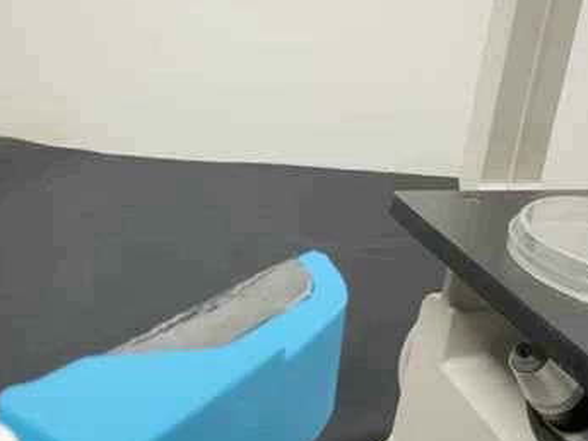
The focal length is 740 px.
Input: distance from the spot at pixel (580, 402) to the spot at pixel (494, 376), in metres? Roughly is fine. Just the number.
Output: 0.06
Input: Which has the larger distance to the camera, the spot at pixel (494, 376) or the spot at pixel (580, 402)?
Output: spot at pixel (494, 376)
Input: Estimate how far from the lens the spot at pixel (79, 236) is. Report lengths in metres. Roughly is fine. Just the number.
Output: 0.73
